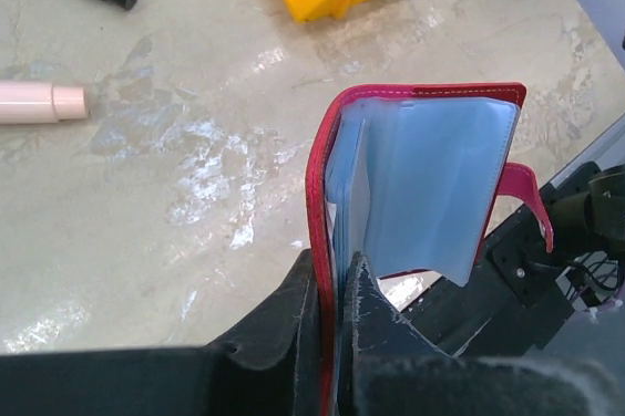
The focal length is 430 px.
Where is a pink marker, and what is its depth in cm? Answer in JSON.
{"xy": [27, 102], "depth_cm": 31.3}
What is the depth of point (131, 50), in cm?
37.5
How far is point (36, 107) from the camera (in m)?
0.316
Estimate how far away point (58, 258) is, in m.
0.322
